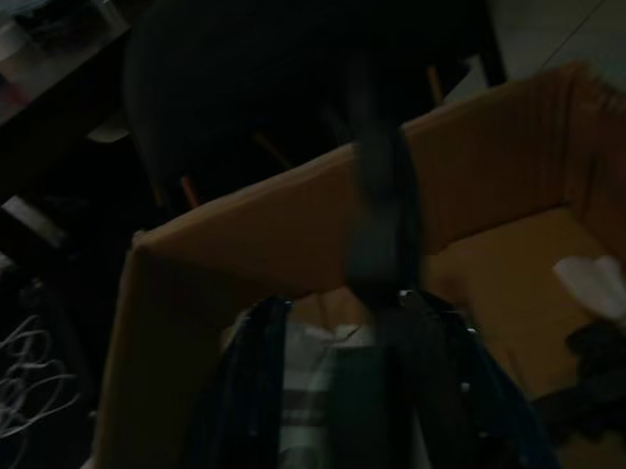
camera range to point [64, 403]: 1.057 m
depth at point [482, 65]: 0.480 m
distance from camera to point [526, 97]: 0.355 m
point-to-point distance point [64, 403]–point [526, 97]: 1.172 m
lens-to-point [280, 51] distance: 0.473 m
